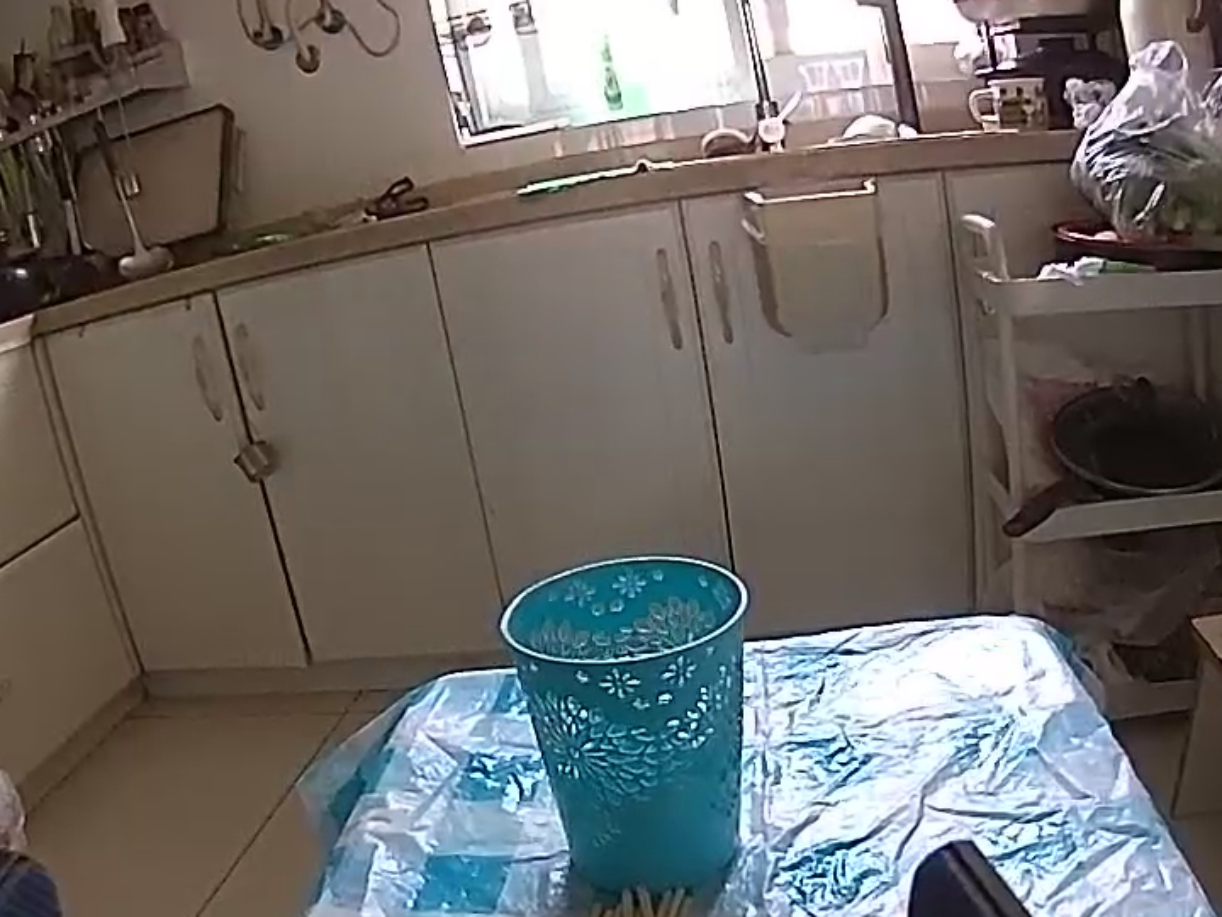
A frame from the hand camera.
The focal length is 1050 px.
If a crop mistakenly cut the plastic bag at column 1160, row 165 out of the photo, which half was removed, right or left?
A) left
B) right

B

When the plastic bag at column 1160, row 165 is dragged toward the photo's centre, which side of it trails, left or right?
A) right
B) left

A

